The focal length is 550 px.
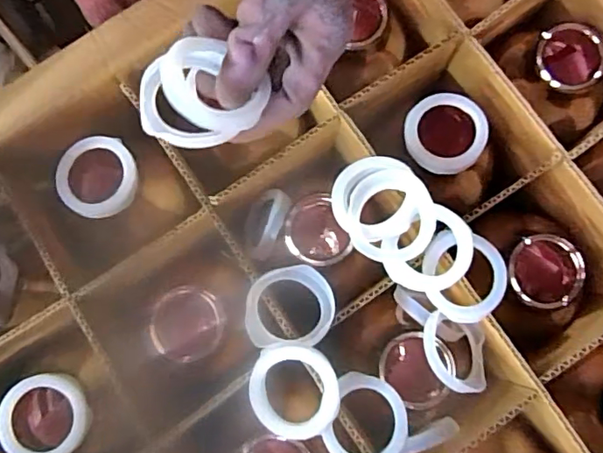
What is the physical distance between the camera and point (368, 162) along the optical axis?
0.365 m

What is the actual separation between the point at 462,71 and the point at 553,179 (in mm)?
111

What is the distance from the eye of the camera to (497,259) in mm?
369

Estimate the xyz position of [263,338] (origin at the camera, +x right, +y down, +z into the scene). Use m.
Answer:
(-0.025, 0.074, 0.361)

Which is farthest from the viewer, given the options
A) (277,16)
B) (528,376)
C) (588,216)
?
(588,216)

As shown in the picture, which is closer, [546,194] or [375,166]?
[375,166]

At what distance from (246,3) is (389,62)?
19.7 centimetres

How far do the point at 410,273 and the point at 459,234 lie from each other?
0.041 meters

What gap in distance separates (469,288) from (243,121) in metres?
0.189

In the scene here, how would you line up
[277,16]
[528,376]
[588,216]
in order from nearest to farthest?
1. [277,16]
2. [528,376]
3. [588,216]

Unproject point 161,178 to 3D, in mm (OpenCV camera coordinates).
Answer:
(-109, -38, 426)

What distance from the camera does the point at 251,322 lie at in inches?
14.27

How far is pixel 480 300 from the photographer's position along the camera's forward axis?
0.363 meters

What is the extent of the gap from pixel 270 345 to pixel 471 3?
1.048ft

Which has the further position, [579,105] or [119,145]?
[579,105]

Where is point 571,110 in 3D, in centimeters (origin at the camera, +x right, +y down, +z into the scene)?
(21.6, -9.3, 43.9)

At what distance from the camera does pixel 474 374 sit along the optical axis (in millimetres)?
374

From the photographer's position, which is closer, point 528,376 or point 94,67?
point 528,376

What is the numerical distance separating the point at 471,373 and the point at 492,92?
213 mm

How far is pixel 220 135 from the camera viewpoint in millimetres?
301

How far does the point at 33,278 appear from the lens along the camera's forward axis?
0.421 metres

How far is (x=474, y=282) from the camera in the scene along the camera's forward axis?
1.218ft

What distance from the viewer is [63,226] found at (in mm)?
416
